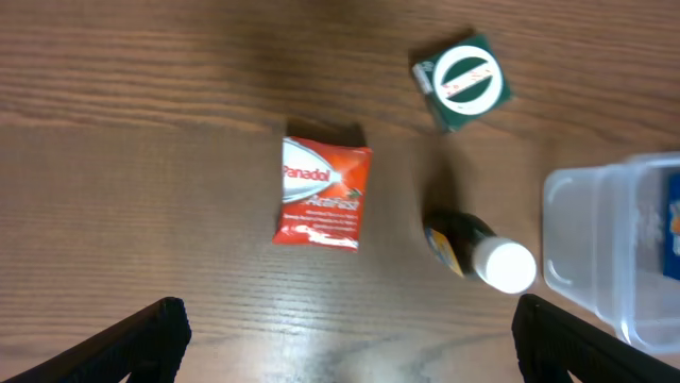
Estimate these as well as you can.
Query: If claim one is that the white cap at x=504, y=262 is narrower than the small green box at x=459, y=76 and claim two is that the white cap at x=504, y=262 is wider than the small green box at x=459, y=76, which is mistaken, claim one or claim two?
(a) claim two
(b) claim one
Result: (a)
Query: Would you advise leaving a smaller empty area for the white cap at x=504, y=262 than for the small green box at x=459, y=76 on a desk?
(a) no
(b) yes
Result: (b)
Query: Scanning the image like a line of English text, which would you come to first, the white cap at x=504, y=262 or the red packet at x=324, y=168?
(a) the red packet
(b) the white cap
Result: (a)
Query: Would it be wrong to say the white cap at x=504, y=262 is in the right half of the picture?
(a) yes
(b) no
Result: (b)
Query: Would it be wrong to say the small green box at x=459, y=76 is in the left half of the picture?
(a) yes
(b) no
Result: (a)
